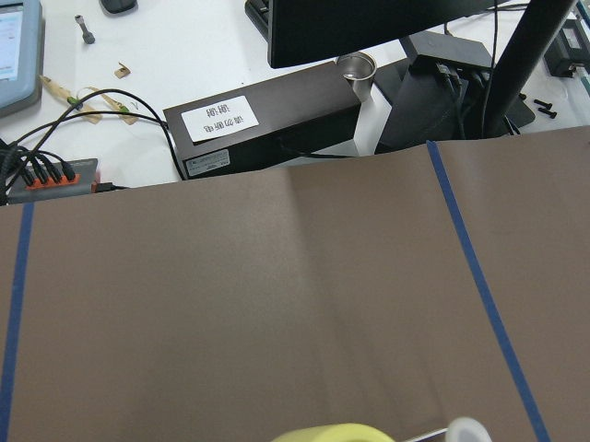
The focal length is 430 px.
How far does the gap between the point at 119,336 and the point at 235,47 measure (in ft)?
1.56

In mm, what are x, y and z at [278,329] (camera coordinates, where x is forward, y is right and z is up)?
(354, -14, -91)

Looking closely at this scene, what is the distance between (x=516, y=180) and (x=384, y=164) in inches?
5.26

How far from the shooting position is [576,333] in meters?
0.36

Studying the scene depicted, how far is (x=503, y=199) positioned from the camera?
41.9cm

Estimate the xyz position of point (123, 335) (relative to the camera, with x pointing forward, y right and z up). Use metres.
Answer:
(0.347, -0.141, -0.095)

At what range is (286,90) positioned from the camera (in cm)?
52.6

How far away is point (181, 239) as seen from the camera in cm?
38.8

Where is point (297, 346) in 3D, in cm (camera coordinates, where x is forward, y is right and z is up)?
(34.8, 0.1, -10.4)

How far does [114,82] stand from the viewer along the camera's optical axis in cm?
61.0

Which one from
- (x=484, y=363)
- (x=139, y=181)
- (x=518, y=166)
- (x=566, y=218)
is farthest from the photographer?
(x=139, y=181)

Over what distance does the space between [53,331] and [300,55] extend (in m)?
0.34

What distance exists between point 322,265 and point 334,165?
0.11 metres

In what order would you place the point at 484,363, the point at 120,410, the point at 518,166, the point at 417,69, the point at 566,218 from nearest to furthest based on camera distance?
the point at 120,410, the point at 484,363, the point at 566,218, the point at 518,166, the point at 417,69

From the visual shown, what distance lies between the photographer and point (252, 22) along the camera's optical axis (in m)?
0.68

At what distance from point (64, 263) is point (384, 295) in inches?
11.10

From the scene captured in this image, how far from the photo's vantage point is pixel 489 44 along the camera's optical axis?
2.166ft

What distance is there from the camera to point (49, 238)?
384 mm

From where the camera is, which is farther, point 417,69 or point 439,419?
point 417,69

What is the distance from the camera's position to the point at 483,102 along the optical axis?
0.49 metres

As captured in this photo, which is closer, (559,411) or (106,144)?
(559,411)

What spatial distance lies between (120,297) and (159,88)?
14.07 inches
